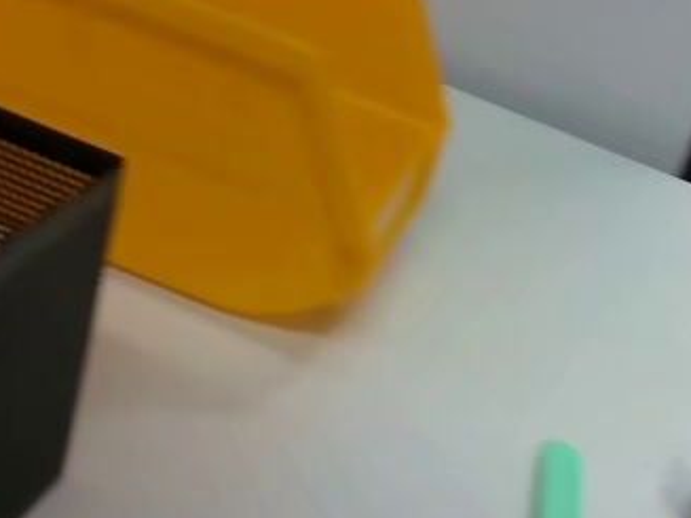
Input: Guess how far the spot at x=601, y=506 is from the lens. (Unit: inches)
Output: 18.1 inches.
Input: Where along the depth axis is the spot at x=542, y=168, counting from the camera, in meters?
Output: 0.731 meters.
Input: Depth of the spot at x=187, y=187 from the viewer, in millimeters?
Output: 475 millimeters.
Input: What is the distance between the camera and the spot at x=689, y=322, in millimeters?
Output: 608 millimeters.
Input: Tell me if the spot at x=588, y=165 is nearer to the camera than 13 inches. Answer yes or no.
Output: No.
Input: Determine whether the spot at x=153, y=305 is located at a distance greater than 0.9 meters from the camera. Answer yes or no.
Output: No.
